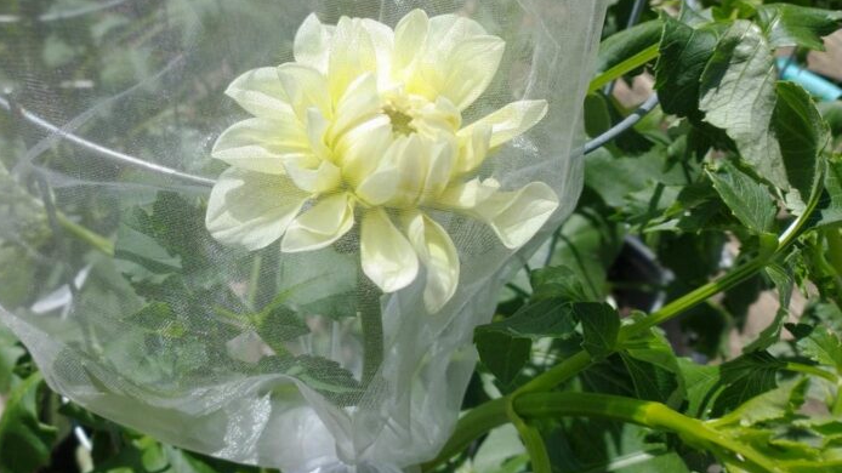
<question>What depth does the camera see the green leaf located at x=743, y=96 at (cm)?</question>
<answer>The camera is separated from the green leaf located at x=743, y=96 by 54.5 cm.</answer>
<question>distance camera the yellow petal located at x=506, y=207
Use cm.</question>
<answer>The yellow petal located at x=506, y=207 is at a depth of 52.5 cm.</answer>
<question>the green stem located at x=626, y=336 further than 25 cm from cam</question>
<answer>Yes</answer>
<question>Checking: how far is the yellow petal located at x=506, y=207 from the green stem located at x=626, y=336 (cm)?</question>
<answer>Straight-line distance, the yellow petal located at x=506, y=207 to the green stem located at x=626, y=336: 6.8 cm.</answer>
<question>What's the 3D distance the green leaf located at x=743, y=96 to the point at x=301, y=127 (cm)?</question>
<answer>The estimated distance from the point at x=301, y=127 to the green leaf located at x=743, y=96 is 14.1 cm.</answer>
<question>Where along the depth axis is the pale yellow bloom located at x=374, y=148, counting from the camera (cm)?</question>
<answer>In this image, the depth of the pale yellow bloom located at x=374, y=148 is roughly 50.3 cm.</answer>
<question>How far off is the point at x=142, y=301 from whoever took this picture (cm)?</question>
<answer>From where the picture was taken, the point at x=142, y=301 is about 58.5 cm away.</answer>
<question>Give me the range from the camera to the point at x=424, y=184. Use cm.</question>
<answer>Measured from the camera, the point at x=424, y=184 is 51.1 cm away.</answer>
